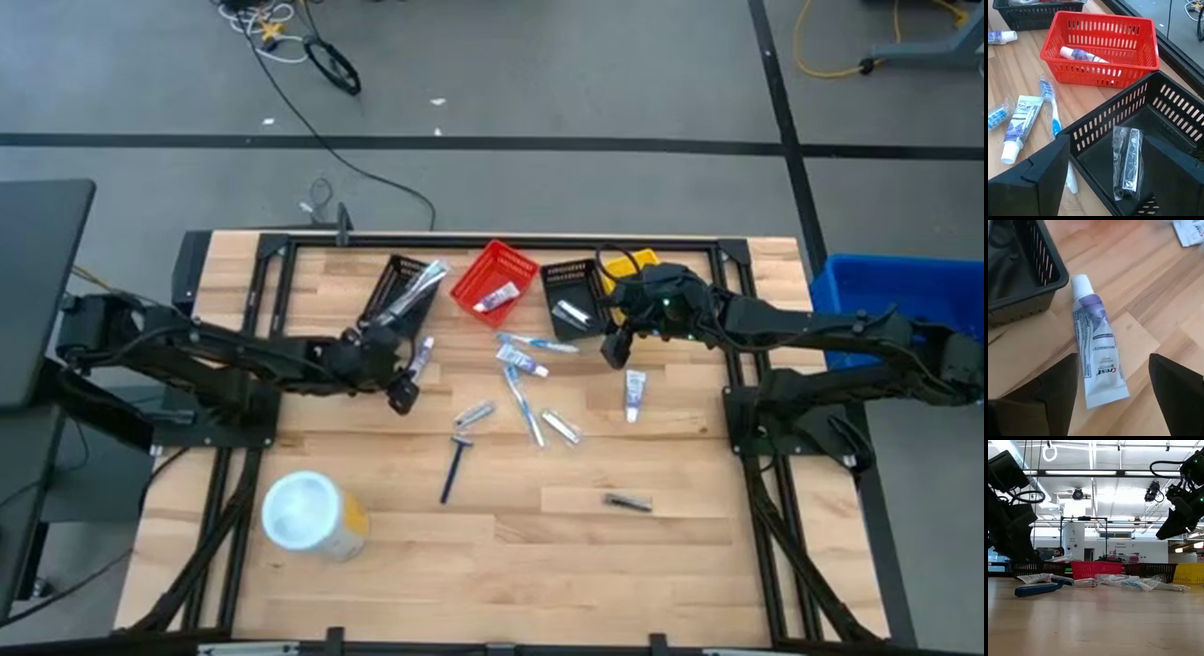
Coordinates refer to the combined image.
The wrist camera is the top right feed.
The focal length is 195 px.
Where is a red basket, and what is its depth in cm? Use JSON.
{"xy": [1099, 33], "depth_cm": 32.3}
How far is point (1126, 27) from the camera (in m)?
0.31
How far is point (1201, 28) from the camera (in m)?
1.67
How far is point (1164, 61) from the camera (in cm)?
32.3
